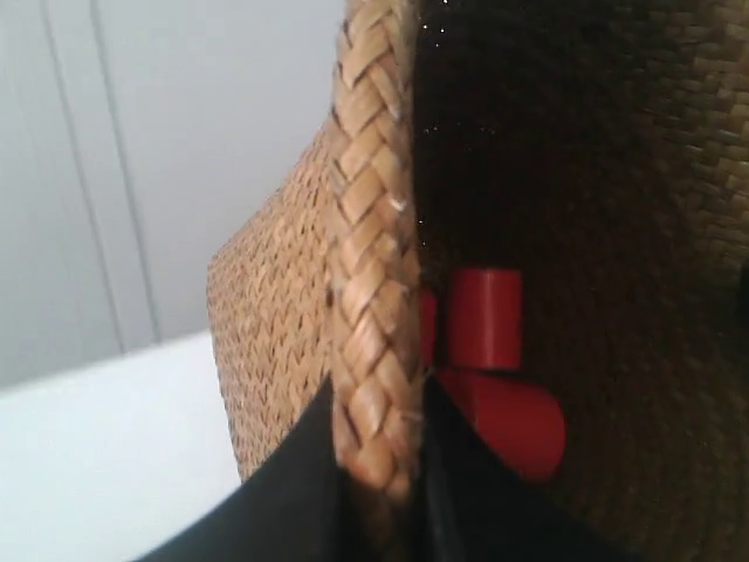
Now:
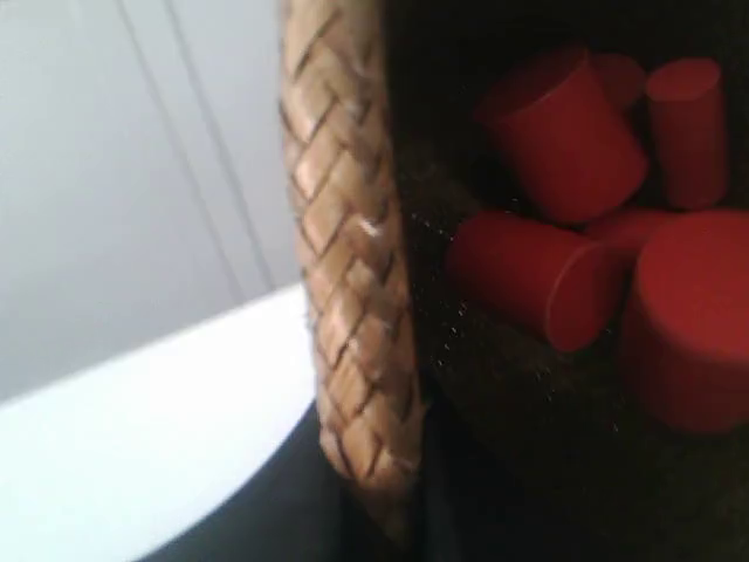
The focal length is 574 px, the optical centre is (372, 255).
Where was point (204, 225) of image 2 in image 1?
[128, 195]
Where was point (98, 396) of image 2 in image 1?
out of view
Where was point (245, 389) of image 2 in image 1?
[157, 371]
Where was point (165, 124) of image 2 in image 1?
[98, 81]
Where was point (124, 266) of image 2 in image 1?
[32, 230]
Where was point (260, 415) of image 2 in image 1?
[172, 397]
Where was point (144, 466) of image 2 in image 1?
[36, 444]
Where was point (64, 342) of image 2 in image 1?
out of view
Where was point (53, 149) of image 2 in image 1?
out of view
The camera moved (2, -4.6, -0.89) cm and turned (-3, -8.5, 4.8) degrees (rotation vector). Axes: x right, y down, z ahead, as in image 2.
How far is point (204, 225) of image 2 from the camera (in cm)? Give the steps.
In image 1: (128, 195)
Lens distortion: small
Without the rotation = (128, 195) rotated by (3, 8.5, -4.8) degrees = (217, 185)
Parallax in y = 185 - 225 = -40 px
Pixels from centre = 185 - 255 = -70 px
Depth = (focal length * move down - pixels from centre * move ahead) / parallax = (574 * (-4.6) - (-70) * (-0.89)) / (-40) = (-2640.4 - 62.3) / (-40) = -2702.7 / (-40) = 67.6 cm
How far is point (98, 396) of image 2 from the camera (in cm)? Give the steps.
In image 1: out of view, so can't triangulate
Depth by eye: about 66.2 cm
